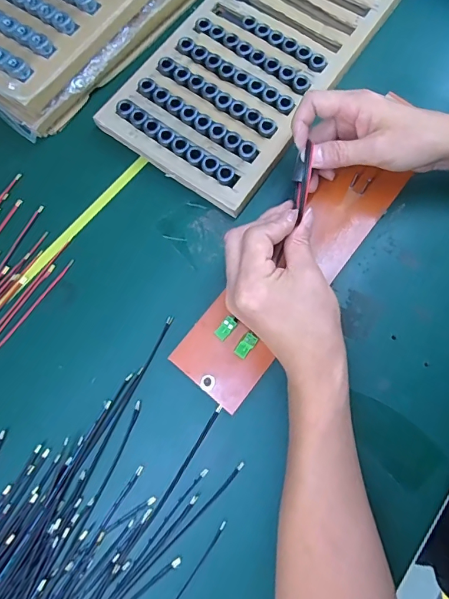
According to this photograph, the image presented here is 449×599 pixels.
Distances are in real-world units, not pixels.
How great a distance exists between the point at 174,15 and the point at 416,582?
0.68 metres

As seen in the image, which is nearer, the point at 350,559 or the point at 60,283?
the point at 350,559

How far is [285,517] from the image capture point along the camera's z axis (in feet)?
1.08

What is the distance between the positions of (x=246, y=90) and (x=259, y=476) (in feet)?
1.15

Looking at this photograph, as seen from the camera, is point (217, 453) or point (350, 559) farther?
point (217, 453)

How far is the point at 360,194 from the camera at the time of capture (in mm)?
391

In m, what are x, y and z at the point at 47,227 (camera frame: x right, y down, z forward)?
(-0.169, -0.074, 0.422)

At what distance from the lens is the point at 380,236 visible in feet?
1.29

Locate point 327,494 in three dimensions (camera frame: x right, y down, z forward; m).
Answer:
(0.071, 0.125, 0.313)

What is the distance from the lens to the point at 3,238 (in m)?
0.42

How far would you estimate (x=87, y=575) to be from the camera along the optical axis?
379 mm

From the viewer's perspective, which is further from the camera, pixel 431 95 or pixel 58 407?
pixel 431 95

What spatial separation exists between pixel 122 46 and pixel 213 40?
0.311 ft

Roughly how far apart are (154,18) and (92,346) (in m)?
0.34

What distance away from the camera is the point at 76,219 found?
421 millimetres

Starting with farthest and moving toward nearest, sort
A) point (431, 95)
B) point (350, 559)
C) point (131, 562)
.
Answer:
1. point (431, 95)
2. point (131, 562)
3. point (350, 559)

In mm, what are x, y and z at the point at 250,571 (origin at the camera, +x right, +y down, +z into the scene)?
(23, 200, 377)

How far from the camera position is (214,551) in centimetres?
37.7

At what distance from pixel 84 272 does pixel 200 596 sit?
0.27 meters

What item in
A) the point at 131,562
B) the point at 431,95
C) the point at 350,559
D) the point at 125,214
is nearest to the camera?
the point at 350,559

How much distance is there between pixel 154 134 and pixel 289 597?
14.72 inches

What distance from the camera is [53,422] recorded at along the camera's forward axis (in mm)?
396

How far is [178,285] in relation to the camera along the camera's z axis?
15.87 inches
